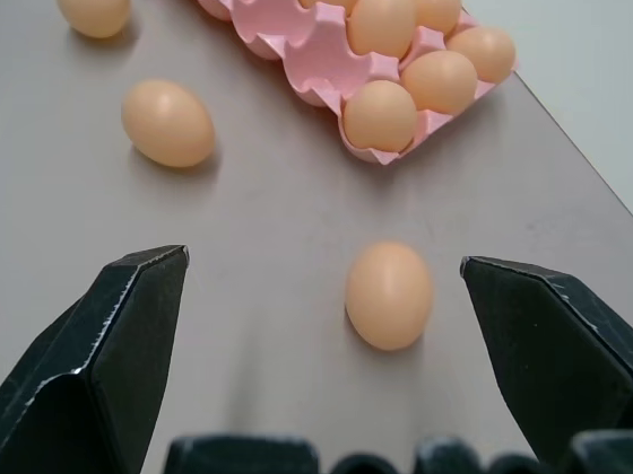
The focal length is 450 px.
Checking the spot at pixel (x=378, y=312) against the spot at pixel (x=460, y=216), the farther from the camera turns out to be the spot at pixel (x=460, y=216).
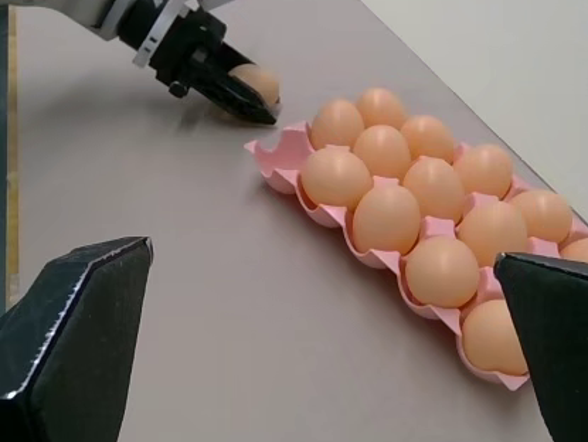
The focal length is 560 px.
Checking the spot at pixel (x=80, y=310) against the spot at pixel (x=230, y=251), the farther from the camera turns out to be the spot at pixel (x=230, y=251).
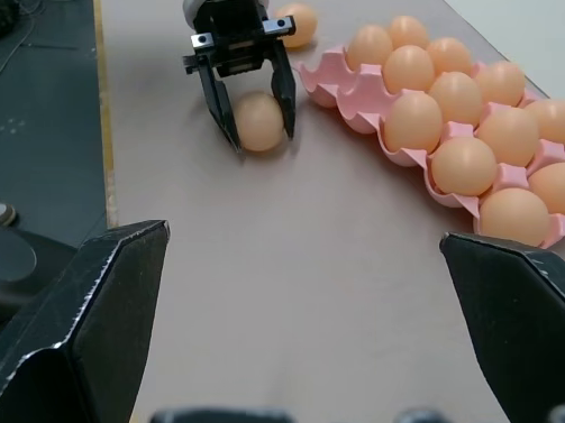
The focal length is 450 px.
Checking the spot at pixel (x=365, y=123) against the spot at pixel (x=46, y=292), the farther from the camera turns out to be the spot at pixel (x=365, y=123).
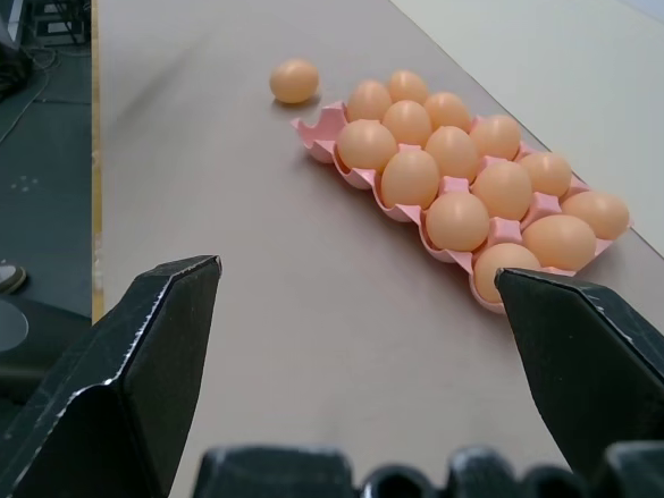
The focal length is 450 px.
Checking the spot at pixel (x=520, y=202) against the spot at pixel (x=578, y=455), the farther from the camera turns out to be the spot at pixel (x=520, y=202).
